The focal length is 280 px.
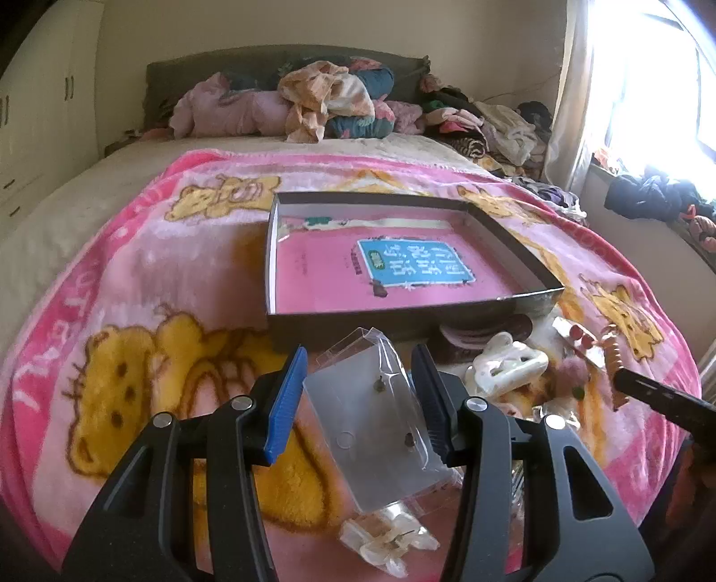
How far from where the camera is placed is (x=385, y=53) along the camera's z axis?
1.526 metres

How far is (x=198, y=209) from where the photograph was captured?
1.225 feet

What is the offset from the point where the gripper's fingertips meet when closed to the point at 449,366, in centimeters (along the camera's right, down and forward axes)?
(7.2, 2.8, 6.8)

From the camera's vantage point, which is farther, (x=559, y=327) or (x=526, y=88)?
(x=526, y=88)

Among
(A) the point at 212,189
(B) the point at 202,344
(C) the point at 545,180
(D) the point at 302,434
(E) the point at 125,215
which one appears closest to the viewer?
(D) the point at 302,434

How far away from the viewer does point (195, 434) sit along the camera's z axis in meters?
0.062

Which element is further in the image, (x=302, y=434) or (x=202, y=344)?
(x=202, y=344)

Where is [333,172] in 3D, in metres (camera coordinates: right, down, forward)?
(-0.049, -0.231, 0.536)

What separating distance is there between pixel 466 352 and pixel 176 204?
0.484 m

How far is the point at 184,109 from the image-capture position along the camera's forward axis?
1.081 metres

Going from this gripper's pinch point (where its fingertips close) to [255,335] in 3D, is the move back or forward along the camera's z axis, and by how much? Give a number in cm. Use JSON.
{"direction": "forward", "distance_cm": 7.1}

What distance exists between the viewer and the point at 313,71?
3.019 feet

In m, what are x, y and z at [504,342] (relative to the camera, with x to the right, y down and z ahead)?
(0.109, 0.043, 0.180)

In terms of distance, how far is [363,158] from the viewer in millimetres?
658

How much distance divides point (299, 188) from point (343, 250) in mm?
214

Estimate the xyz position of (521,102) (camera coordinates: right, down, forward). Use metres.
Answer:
(1.398, -1.550, 1.647)

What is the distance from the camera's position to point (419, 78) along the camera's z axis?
5.180ft

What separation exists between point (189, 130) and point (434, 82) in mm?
1641

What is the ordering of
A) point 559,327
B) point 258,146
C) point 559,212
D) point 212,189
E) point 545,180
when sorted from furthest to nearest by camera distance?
point 545,180 → point 559,212 → point 258,146 → point 212,189 → point 559,327

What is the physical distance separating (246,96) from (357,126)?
529 mm

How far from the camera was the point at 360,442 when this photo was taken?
8.8cm

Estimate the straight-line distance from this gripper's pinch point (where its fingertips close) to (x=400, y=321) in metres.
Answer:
0.072

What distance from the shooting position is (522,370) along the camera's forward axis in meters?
0.163

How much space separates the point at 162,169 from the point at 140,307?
0.665 metres

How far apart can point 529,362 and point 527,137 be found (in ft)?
6.214

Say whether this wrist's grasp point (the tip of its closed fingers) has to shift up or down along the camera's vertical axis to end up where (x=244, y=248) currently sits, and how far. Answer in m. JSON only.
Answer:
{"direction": "up", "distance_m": 0.075}

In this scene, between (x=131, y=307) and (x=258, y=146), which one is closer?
(x=131, y=307)
